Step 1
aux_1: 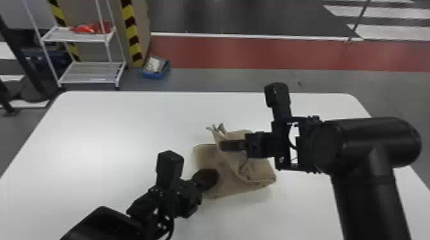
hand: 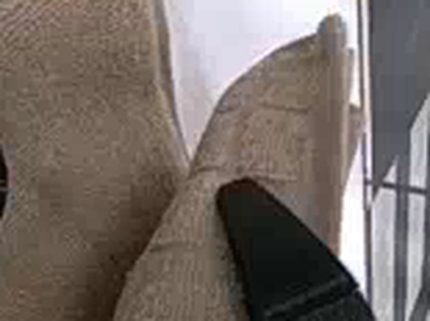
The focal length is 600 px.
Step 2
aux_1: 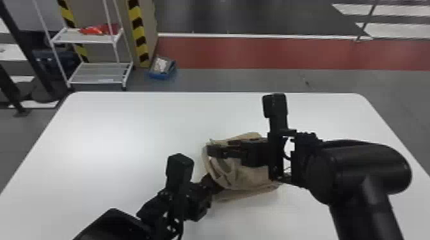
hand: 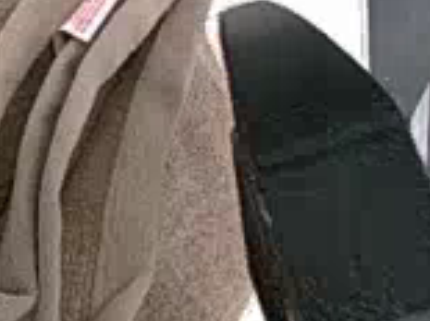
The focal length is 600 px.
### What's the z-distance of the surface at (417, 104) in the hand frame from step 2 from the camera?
Estimated at 4.69 m.

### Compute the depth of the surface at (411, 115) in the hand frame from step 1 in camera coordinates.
I'd say 4.56 m.

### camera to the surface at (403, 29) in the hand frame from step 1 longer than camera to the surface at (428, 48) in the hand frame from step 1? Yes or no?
no

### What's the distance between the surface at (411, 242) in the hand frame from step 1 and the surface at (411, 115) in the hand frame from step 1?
Straight line: 1.31 m.

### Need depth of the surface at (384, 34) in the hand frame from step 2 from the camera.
That's 3.71 m.

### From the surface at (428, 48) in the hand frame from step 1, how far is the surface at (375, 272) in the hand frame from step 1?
roughly 1.76 m

